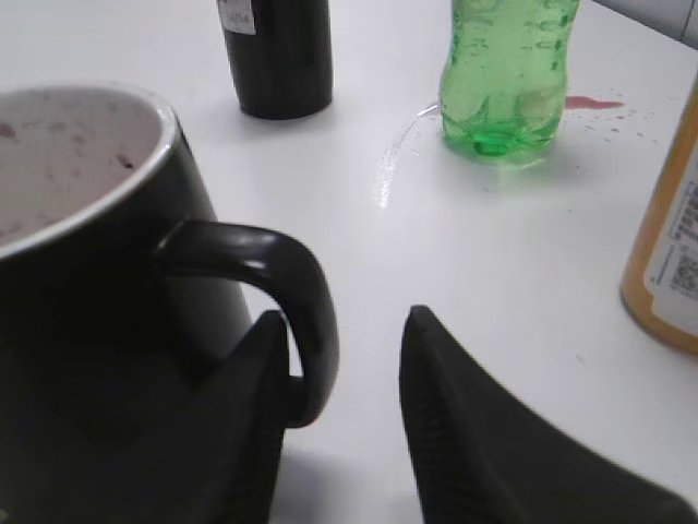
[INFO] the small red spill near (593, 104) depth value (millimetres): 289
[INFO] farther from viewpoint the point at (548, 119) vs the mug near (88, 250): point at (548, 119)
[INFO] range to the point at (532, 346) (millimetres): 165
